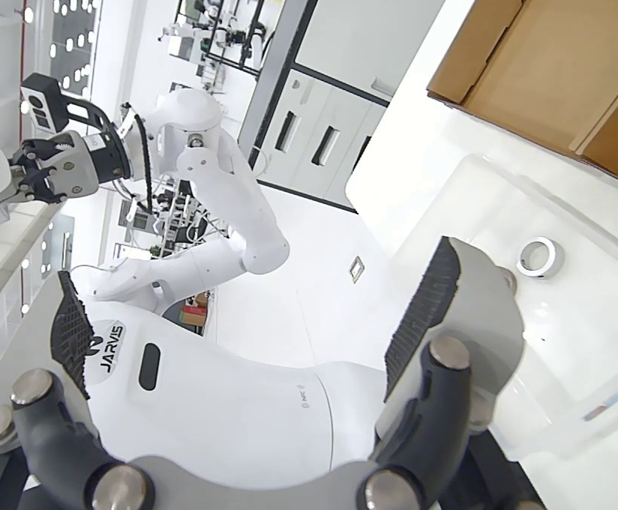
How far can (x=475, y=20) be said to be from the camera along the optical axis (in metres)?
0.583

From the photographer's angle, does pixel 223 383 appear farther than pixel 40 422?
Yes

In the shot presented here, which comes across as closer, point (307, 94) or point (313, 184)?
point (307, 94)

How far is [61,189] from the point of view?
368 millimetres

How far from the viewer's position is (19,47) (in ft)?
14.240

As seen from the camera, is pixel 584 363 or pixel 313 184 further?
pixel 313 184

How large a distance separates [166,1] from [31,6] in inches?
72.18

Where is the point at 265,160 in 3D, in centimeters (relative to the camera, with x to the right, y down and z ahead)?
(-13.7, -27.2, 103.7)

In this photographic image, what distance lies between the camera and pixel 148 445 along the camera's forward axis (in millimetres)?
356

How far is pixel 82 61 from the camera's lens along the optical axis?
4.724 metres

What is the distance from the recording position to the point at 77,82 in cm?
484.1

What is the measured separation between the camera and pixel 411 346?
0.088 m

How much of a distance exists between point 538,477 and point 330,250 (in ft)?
7.552

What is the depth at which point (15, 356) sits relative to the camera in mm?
75

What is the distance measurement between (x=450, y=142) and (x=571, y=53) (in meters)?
0.212

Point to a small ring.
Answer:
(541, 259)

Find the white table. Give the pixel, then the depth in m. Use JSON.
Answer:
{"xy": [398, 169], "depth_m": 0.796}

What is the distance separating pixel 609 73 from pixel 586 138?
0.430 feet

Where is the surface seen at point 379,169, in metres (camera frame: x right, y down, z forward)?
(0.156, -0.198, 0.869)
